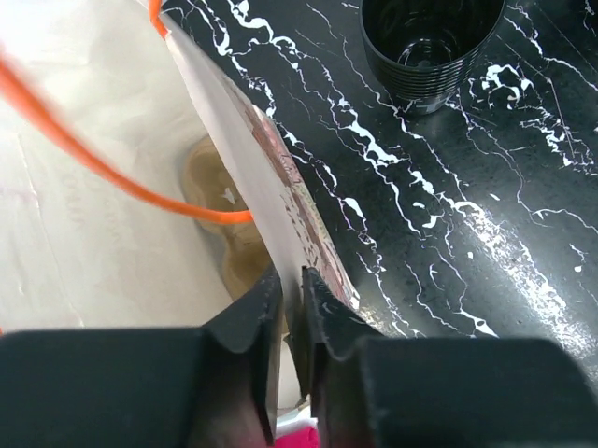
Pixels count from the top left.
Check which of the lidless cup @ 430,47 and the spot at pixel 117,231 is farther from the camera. The lidless cup @ 430,47
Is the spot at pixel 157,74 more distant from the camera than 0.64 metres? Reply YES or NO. NO
